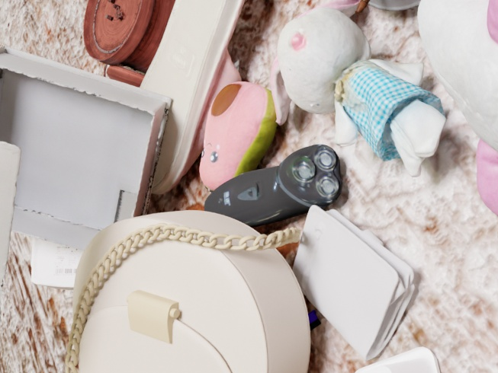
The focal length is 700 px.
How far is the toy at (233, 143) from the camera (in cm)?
65.6
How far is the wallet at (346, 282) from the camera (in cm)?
56.2
